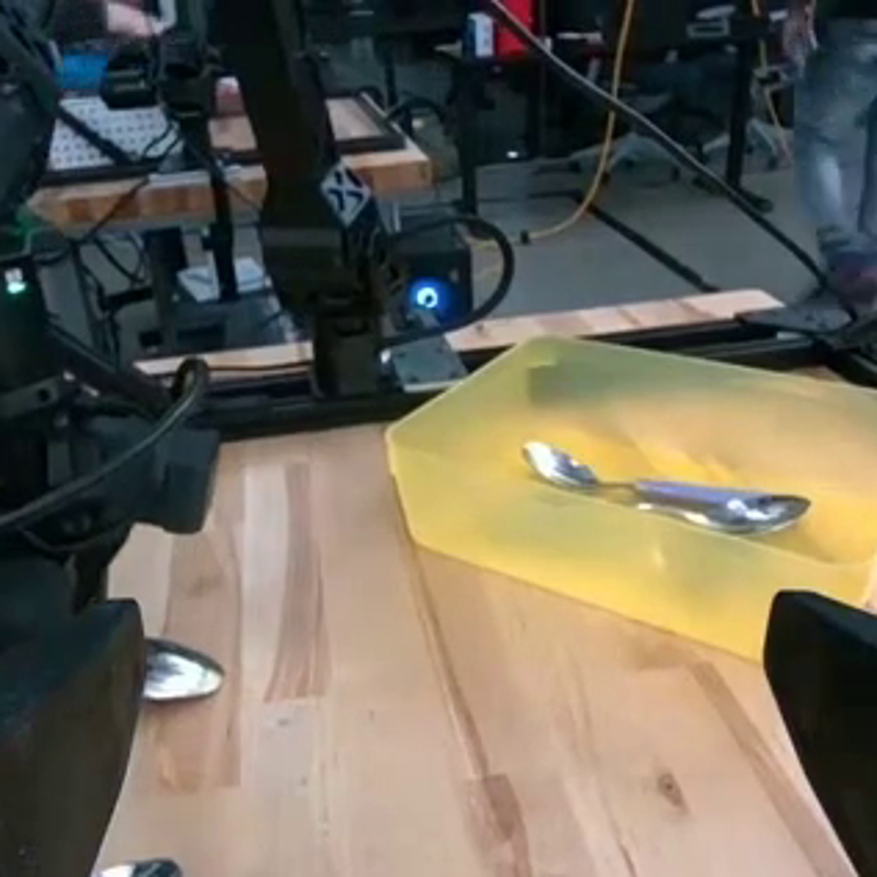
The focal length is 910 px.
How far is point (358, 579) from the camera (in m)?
0.501
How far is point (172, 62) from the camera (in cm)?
156.0
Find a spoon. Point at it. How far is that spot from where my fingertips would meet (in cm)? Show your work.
Where the fingertips would meet: pixel (481, 651), depth ~ 10.9 cm
Spoon: pixel (731, 510), depth ~ 49.8 cm
Forward = object depth - fingertip depth = 49.8 - 10.9 = 38.9 cm
Right of the fingertips ~ 17.5 cm
Down from the fingertips ~ -1.1 cm
Distance = sqrt(forward**2 + right**2 + down**2) = sqrt(38.9**2 + 17.5**2 + (-1.1)**2) = 42.7 cm
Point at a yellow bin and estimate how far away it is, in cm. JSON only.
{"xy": [651, 413], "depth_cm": 59.3}
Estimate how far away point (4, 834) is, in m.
0.075
